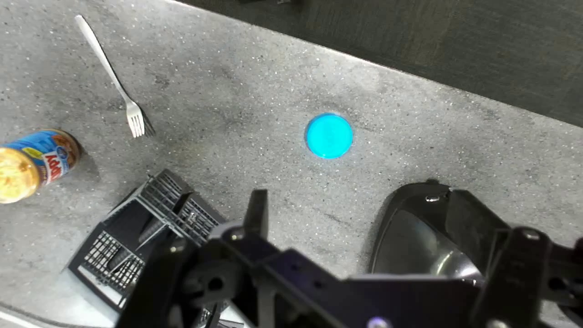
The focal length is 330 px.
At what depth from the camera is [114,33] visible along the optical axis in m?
0.480

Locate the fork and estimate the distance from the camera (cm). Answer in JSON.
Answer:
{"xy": [134, 112], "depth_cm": 52.0}

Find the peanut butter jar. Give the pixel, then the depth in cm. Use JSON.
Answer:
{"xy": [41, 161], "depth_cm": 46.3}

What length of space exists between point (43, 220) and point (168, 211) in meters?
0.287

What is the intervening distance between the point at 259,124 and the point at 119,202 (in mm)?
285

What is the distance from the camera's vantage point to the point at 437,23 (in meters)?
1.477

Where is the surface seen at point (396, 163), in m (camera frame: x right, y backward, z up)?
(0.175, -0.571, 0.002)

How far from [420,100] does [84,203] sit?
59.3 centimetres

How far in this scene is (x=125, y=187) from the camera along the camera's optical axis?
57.1 cm

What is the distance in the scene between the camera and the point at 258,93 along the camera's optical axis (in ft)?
1.703

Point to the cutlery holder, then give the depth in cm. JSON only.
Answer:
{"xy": [159, 191], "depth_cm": 49.7}

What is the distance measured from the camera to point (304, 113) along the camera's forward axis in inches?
21.02

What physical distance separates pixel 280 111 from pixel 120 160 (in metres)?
0.277

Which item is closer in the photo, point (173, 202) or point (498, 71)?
point (173, 202)

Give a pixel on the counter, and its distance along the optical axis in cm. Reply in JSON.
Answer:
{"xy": [227, 68], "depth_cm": 50.3}

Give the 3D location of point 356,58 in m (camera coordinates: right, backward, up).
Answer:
(0.095, -0.506, 0.161)

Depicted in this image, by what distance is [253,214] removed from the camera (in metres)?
0.132

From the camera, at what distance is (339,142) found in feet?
1.761

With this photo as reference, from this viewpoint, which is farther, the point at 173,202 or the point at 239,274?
the point at 173,202

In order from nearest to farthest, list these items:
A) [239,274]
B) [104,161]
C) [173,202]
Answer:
1. [239,274]
2. [173,202]
3. [104,161]

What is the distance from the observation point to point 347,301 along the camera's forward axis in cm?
7.6
